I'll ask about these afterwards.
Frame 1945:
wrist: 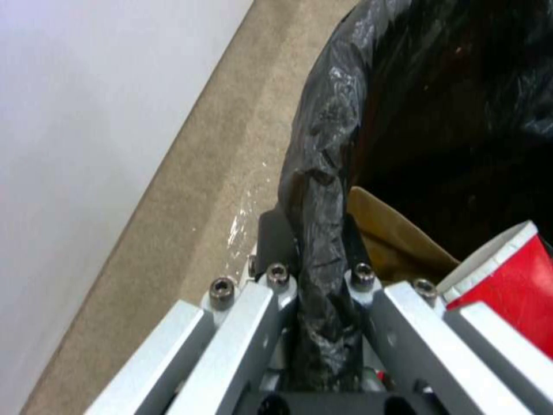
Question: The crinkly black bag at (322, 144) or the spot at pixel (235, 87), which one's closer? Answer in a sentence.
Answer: The crinkly black bag at (322, 144) is nearer.

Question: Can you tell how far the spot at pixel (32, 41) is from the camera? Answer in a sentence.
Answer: The camera is 310 millimeters from the spot at pixel (32, 41).

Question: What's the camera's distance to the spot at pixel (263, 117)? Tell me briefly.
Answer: Maybe 717 millimeters.

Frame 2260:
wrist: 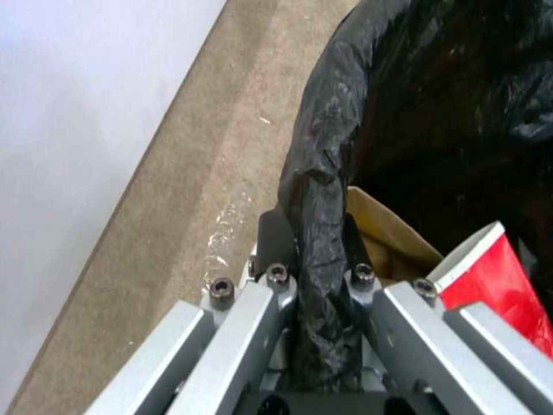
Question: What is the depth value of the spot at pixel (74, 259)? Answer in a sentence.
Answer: It's 462 millimeters away.

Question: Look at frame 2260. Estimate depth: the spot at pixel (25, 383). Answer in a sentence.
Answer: That's 420 millimeters.

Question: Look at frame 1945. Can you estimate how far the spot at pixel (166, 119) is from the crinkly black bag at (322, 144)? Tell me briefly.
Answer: 567 millimeters

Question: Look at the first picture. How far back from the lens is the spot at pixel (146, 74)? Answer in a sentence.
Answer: I'd estimate 501 millimeters.

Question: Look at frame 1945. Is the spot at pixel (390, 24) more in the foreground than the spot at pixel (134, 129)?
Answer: Yes

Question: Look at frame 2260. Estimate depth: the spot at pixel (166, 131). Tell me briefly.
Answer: Somewhere near 623 millimeters.

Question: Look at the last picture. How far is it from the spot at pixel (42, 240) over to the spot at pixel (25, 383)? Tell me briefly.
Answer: Close to 171 millimeters.

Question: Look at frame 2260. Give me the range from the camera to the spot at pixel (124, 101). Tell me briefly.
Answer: Roughly 491 millimeters from the viewpoint.

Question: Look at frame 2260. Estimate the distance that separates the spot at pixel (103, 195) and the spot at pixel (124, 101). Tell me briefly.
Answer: Approximately 130 millimeters.

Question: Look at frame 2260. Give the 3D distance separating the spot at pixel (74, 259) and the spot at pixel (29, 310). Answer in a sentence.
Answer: It comes to 80 millimeters.

